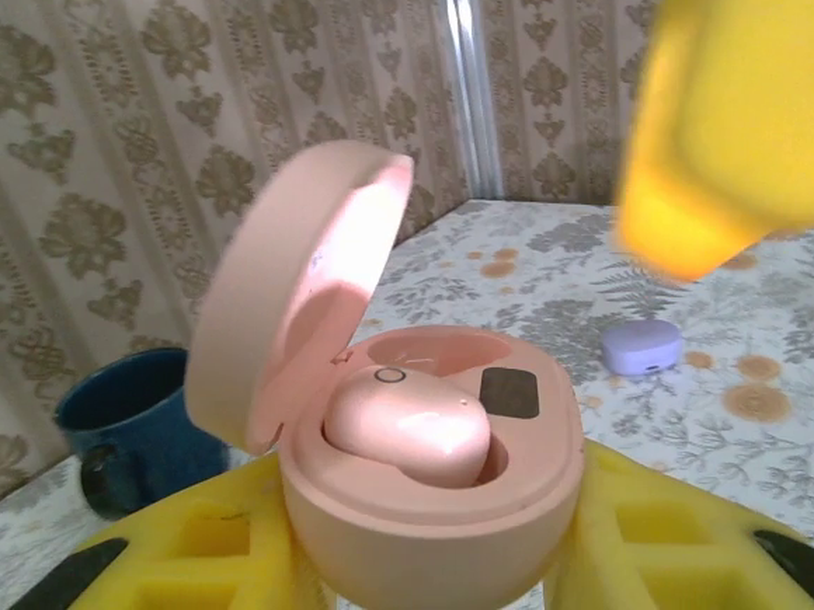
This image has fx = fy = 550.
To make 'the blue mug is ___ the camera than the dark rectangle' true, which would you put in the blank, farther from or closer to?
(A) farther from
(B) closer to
(A)
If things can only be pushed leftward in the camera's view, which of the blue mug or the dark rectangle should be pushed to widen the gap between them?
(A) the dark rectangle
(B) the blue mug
(B)
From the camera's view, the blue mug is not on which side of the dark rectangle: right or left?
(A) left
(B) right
(B)
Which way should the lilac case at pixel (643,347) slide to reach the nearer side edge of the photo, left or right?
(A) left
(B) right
(B)
